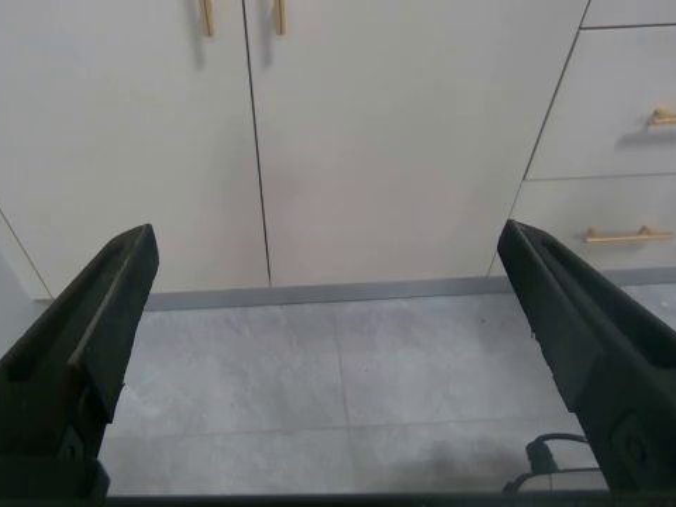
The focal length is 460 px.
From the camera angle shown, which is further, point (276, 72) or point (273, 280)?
point (273, 280)

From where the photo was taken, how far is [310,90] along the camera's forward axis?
581 millimetres

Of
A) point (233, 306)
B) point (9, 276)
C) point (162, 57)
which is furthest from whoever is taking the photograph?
point (233, 306)

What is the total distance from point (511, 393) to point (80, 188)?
0.780 metres

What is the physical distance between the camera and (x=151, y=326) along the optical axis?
2.929ft

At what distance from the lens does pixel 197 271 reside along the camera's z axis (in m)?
0.778

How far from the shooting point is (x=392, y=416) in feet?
2.547

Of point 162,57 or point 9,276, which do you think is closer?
point 162,57

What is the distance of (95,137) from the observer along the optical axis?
58.0cm

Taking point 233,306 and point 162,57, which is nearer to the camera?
point 162,57

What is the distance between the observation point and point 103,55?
0.512 meters

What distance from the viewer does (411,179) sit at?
27.67 inches

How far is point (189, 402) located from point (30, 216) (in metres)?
0.394

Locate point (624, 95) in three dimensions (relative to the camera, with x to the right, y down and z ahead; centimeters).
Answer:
(38.5, -21.4, 65.1)

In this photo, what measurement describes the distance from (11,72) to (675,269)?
3.996ft

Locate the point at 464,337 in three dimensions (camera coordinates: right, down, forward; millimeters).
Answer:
(240, 162, 909)

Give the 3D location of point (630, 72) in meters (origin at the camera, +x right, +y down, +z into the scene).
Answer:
(0.379, -0.236, 0.629)

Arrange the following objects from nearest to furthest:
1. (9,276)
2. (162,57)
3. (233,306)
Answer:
(162,57)
(9,276)
(233,306)

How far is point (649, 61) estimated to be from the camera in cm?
62.1

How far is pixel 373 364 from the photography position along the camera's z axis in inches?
33.71

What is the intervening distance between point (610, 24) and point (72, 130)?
2.249 ft

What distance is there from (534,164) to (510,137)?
71 millimetres

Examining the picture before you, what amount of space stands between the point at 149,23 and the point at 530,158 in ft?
1.803
